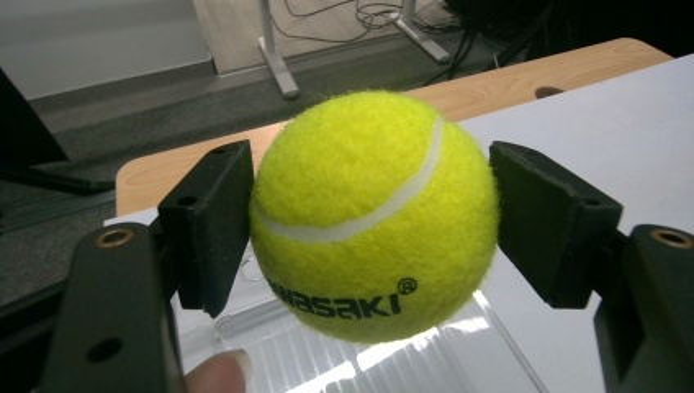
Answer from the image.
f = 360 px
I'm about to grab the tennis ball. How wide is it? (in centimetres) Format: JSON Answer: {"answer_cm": 5.5}
